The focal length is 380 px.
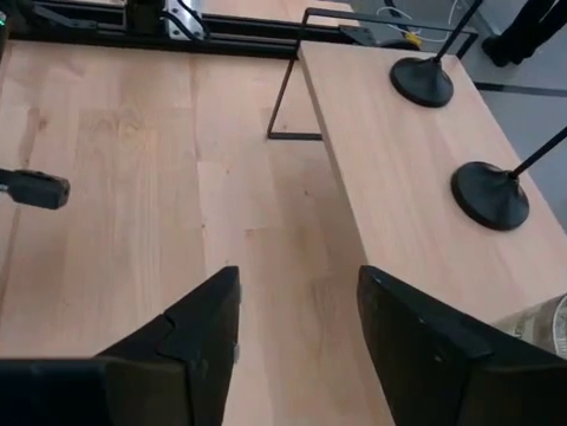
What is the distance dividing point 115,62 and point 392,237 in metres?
0.450

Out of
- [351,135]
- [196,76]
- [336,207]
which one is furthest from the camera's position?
[196,76]

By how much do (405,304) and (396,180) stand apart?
0.869 feet

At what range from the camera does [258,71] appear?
23.05 inches

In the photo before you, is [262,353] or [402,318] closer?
[402,318]

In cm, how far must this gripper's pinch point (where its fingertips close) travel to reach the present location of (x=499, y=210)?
28.0

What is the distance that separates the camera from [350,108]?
0.367 m

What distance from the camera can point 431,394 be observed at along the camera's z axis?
2.77 inches

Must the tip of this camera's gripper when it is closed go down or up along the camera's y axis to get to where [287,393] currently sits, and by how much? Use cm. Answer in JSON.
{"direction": "down", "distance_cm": 14.9}

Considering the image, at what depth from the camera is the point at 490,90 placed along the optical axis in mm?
2231

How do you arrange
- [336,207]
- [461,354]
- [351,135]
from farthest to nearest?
[336,207] → [351,135] → [461,354]

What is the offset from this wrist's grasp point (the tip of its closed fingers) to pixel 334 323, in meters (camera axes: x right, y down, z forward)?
(0.049, 0.096, 0.296)

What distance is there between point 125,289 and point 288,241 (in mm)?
182

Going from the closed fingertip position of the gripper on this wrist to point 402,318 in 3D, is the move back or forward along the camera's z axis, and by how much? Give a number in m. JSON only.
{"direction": "back", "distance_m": 0.029}

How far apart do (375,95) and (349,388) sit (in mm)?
288

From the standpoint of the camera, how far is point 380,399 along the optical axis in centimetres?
37.8

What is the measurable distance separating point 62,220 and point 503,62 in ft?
8.755

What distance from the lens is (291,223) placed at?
45.7 cm

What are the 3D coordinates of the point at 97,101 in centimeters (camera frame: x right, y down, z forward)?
(-23.9, -14.3, 47.9)

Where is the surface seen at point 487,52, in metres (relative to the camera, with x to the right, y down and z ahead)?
(1.234, -0.973, 2.406)

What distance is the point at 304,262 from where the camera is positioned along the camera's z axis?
17.09 inches

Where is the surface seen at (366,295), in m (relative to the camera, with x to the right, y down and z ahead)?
(0.021, 0.021, 0.100)

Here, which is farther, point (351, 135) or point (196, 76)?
point (196, 76)

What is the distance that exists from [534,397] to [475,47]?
9.318 ft

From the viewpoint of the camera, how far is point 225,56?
0.585 metres

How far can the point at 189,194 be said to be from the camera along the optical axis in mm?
442
